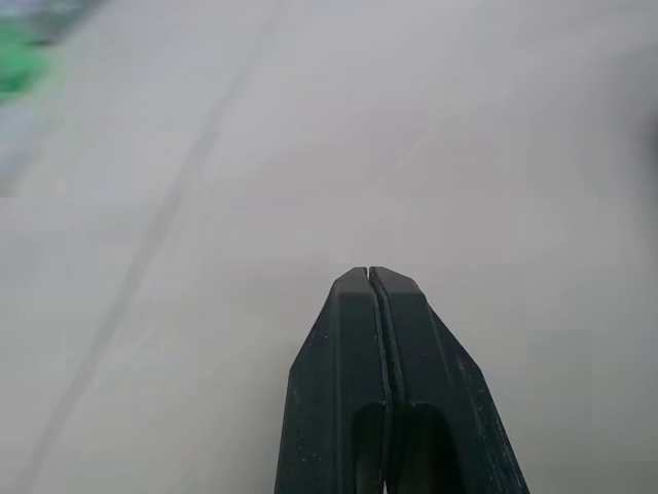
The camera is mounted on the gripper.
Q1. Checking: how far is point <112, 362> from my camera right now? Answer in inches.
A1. Somewhere near 6.1 in.

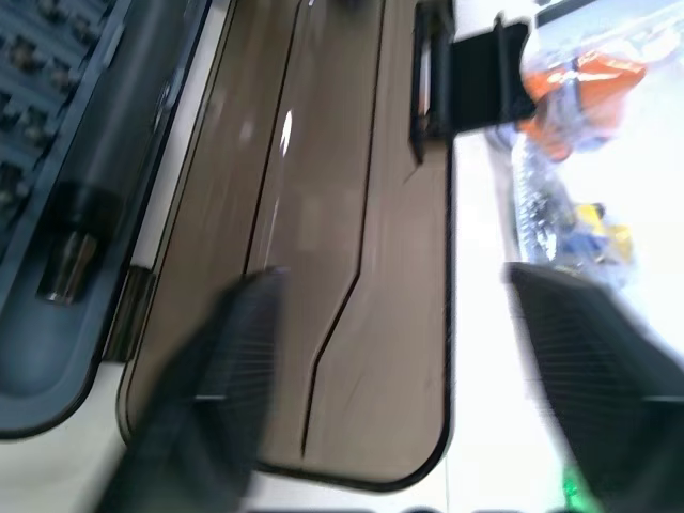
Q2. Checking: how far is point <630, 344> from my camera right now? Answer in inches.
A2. Somewhere near 2.7 in.

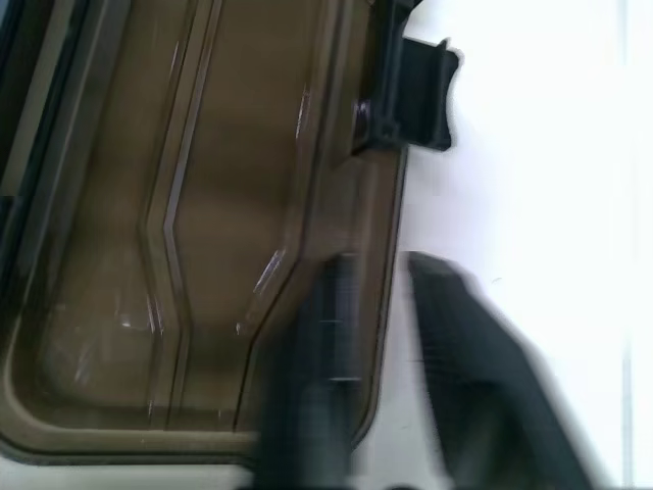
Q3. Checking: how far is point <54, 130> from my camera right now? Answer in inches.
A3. Somewhere near 3.6 in.

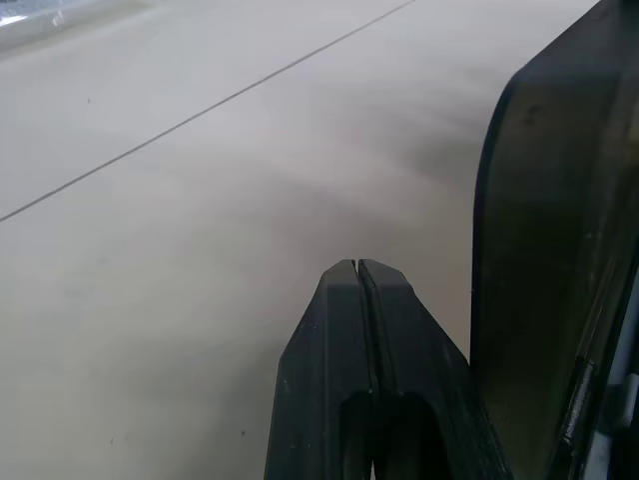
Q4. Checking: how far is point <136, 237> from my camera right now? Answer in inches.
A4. Somewhere near 5.5 in.

